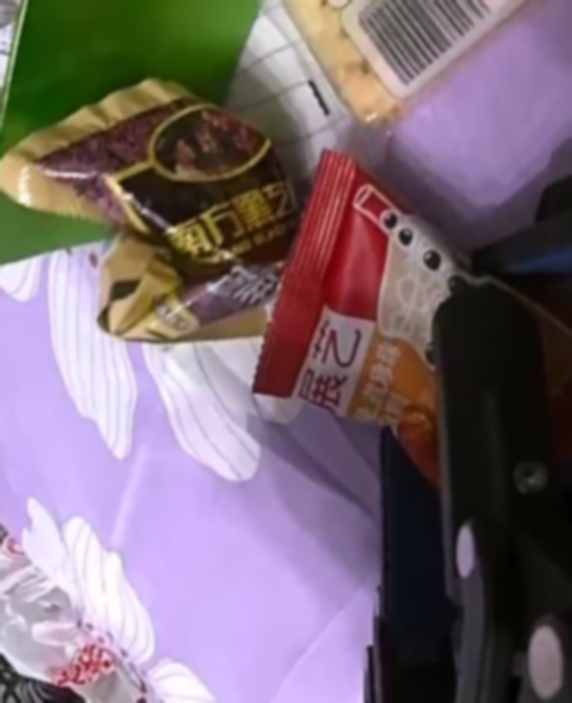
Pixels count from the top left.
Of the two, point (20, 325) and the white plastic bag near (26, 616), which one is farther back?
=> white plastic bag near (26, 616)
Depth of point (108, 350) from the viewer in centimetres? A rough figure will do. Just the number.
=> 25
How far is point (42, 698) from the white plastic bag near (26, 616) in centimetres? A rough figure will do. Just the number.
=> 159
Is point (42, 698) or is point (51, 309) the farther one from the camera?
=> point (42, 698)
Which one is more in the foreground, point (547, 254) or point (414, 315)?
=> point (547, 254)
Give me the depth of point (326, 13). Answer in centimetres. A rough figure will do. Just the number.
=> 12
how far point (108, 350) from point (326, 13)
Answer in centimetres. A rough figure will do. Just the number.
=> 17
